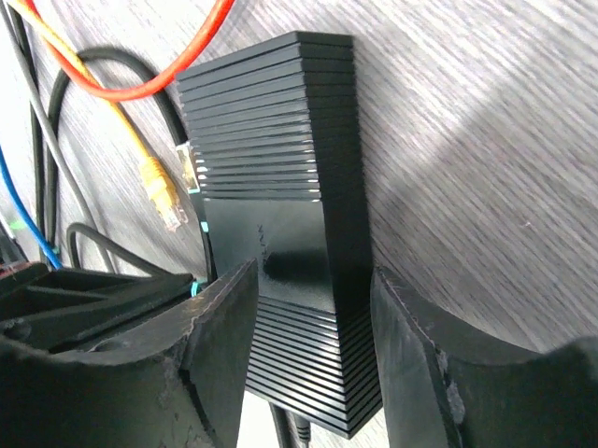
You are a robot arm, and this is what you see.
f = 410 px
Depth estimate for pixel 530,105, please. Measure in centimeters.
Roughly 10.4 cm from the viewpoint.
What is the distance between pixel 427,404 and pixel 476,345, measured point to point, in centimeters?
Estimated: 1.4 cm.
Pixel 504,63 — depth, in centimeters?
Around 10.5 cm.
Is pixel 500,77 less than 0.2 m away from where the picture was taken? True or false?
True
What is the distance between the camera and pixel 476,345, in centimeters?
Roughly 7.1 cm from the viewpoint.
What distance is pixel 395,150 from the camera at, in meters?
Its depth is about 0.134 m.
